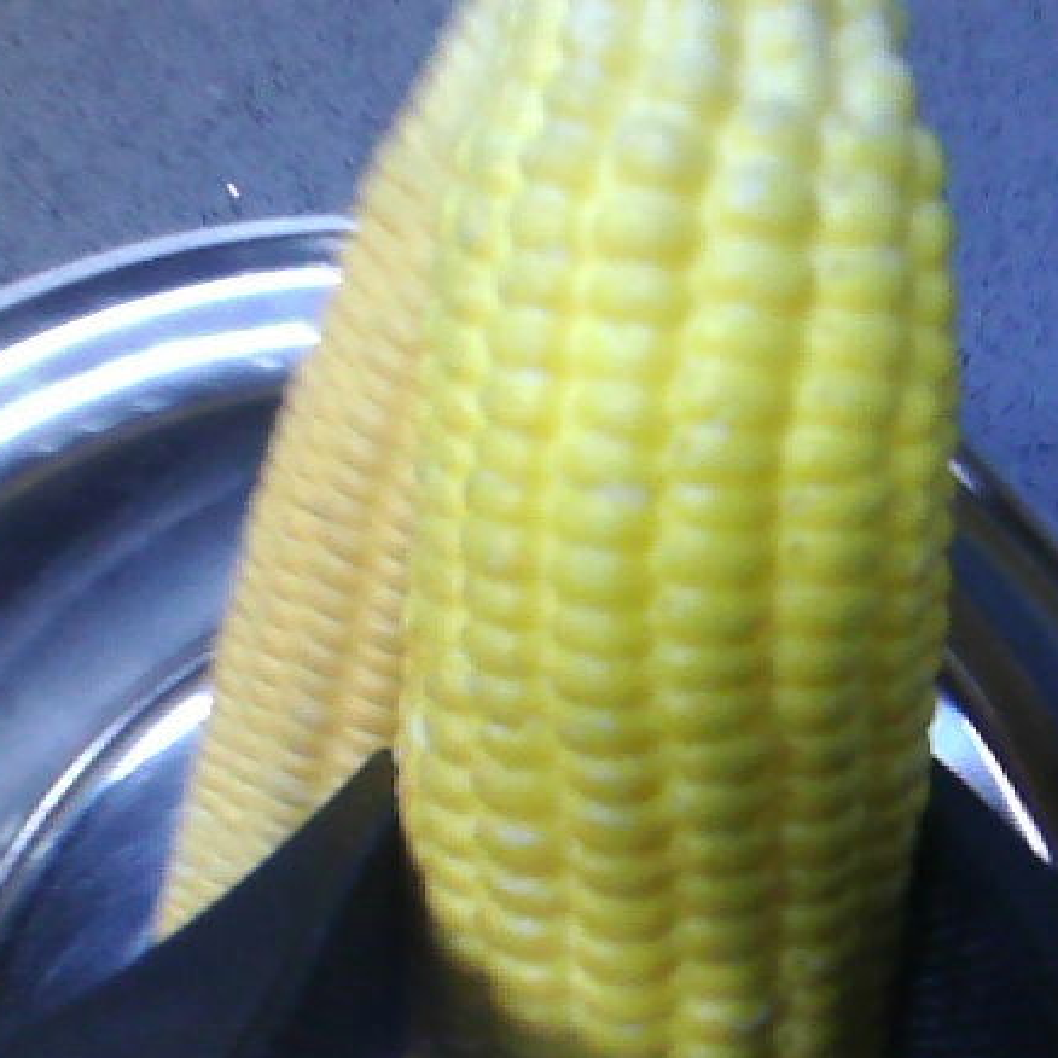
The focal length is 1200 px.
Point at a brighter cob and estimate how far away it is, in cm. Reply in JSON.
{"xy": [675, 605], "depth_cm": 8.2}
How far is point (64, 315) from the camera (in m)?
0.176
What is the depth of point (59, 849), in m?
0.221
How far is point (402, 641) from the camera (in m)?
0.108
